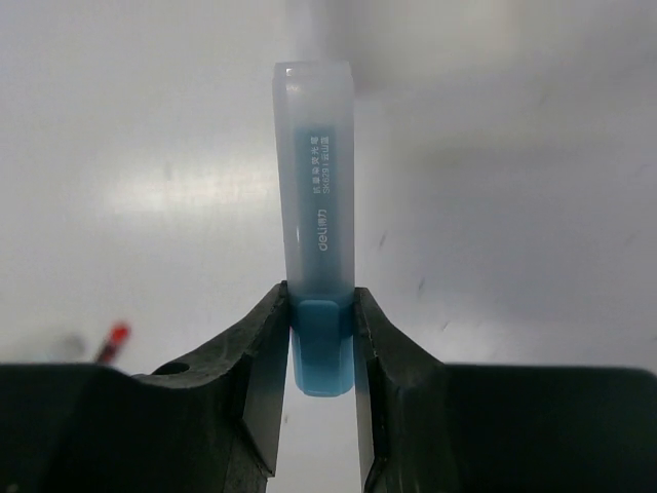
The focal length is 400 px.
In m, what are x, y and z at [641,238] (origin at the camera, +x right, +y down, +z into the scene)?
(0.169, -0.003, 0.222)

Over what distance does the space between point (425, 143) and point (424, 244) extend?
57 mm

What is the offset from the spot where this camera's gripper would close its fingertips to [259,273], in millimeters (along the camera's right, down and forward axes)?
(-41, -1, 93)

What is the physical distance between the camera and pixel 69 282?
251 millimetres

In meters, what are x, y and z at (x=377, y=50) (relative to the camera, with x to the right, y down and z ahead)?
(0.021, -0.100, 0.209)

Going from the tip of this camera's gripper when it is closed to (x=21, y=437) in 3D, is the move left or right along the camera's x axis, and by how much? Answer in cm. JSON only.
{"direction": "left", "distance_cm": 1.9}

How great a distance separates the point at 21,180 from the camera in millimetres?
238

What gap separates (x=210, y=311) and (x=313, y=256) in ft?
0.488

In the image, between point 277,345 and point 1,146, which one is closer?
point 277,345

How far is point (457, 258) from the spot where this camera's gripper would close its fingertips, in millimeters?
112

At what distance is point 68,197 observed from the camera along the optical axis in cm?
23.8

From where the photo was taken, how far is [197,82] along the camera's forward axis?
219mm

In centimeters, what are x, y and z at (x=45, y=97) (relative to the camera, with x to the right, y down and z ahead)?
(-16.6, -8.3, 22.6)

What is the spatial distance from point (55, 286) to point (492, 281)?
26.9cm

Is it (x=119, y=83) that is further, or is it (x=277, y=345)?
(x=119, y=83)

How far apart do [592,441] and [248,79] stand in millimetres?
223

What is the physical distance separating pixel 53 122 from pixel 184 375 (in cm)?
23.0

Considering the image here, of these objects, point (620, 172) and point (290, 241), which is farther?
point (620, 172)

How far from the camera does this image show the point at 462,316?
240 millimetres

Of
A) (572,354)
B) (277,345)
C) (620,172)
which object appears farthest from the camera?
(572,354)

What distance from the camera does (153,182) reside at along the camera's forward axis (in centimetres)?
23.3

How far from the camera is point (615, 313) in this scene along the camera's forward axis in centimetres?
23.3

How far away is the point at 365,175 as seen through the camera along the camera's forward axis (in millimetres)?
224

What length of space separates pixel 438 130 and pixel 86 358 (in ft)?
0.864

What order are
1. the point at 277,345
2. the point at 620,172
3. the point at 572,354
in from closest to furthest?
the point at 277,345, the point at 620,172, the point at 572,354

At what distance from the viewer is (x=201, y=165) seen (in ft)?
0.751

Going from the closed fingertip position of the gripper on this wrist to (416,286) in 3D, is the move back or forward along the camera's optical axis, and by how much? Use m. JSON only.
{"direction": "forward", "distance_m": 0.088}
